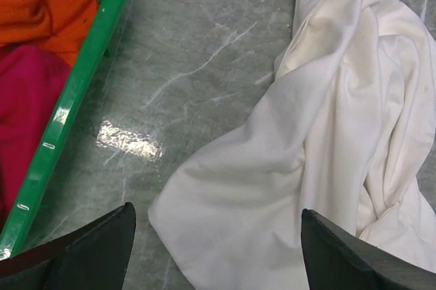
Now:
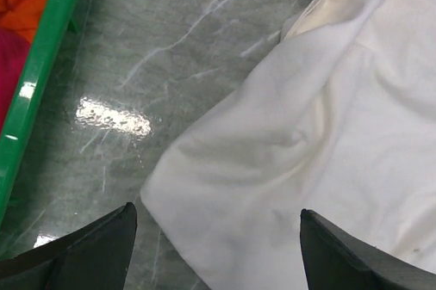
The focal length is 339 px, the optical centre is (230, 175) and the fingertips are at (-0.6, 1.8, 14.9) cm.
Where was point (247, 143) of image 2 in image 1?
[250, 168]
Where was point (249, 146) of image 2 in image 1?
[252, 171]
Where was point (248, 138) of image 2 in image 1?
[252, 163]
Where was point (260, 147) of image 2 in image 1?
[262, 172]
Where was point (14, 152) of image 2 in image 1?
[50, 159]
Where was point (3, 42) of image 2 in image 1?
[47, 63]
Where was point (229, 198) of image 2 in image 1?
[232, 219]
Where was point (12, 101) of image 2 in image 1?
[52, 113]
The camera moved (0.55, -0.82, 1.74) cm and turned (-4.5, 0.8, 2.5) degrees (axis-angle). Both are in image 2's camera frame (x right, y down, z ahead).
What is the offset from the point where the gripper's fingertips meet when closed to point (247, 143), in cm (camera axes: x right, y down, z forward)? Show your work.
Same point in image 1: (250, 168)
Lens distortion: small
Without the rotation = (250, 168) rotated by (4.5, -0.8, -2.5) degrees = (244, 141)
Parallax in x = 244 - 247 = -3 px, too small to triangulate
Estimated depth ≈ 26.2 cm
Right of the camera = (x - centre x) * depth / focal length = (247 - 230) * 26.2 / 339 = 1.3 cm
Down from the camera = (y - centre y) * depth / focal length = (143 - 175) * 26.2 / 339 = -2.5 cm
Offset = (right, down, depth) - fingertips = (1.3, -2.5, 26.2) - (-0.6, 1.8, 14.9) = (1.9, -4.3, 11.3) cm
Between the fingers? no
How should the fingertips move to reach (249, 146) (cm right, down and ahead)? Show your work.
Same point in image 1: (252, 171)
Lens distortion: small
Without the rotation = (252, 171) rotated by (4.5, -0.8, -2.5) degrees = (247, 143)
Parallax in y = 143 - 146 = -3 px, too small to triangulate
Estimated depth ≈ 26.4 cm
Right of the camera = (x - centre x) * depth / focal length = (249 - 230) * 26.4 / 339 = 1.5 cm
Down from the camera = (y - centre y) * depth / focal length = (146 - 175) * 26.4 / 339 = -2.3 cm
Offset = (right, down, depth) - fingertips = (1.5, -2.3, 26.4) - (-0.6, 1.8, 14.9) = (2.1, -4.1, 11.5) cm
Between the fingers? no
